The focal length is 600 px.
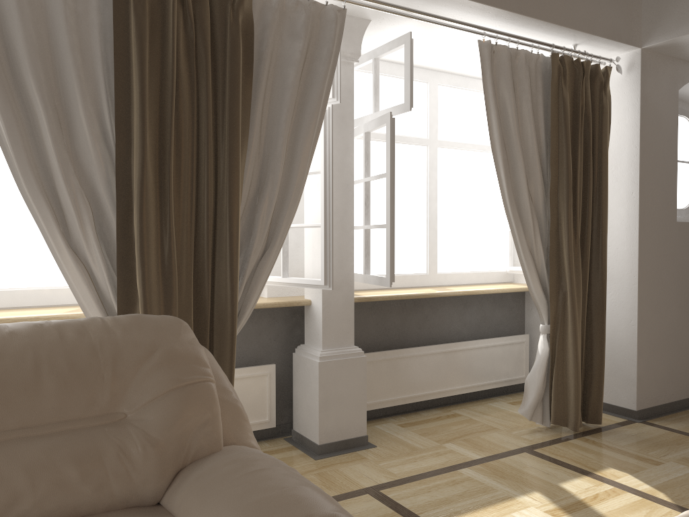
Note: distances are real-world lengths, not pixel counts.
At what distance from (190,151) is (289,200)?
0.49 metres

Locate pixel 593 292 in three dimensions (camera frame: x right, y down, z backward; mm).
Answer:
(1518, 208, -3644)

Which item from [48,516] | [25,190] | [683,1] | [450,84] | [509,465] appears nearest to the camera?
[48,516]

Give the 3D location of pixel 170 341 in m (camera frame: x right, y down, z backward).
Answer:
(-0.50, 0.24, -1.70)

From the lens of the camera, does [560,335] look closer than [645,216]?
Yes

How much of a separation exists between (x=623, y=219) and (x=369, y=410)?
202cm

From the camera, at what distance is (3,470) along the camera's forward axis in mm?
1347

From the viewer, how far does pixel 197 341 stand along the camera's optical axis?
1.79m

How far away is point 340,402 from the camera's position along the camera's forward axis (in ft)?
10.4

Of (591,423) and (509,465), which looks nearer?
(509,465)

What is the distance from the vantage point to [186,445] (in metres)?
1.57

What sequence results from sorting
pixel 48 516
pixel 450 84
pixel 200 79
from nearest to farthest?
pixel 48 516
pixel 200 79
pixel 450 84

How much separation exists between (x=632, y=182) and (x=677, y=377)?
1.35 metres

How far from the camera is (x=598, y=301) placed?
3.63m

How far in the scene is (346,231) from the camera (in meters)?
3.22

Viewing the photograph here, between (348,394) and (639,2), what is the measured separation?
115 inches

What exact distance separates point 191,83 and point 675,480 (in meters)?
2.79

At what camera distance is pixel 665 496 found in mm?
2616

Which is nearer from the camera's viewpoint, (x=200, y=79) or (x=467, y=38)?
(x=200, y=79)

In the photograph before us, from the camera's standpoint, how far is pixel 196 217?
2401mm

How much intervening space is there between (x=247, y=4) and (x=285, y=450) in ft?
7.23

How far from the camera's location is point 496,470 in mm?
2910

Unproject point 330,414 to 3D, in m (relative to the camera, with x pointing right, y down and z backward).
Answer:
(-0.07, 0.82, -3.14)
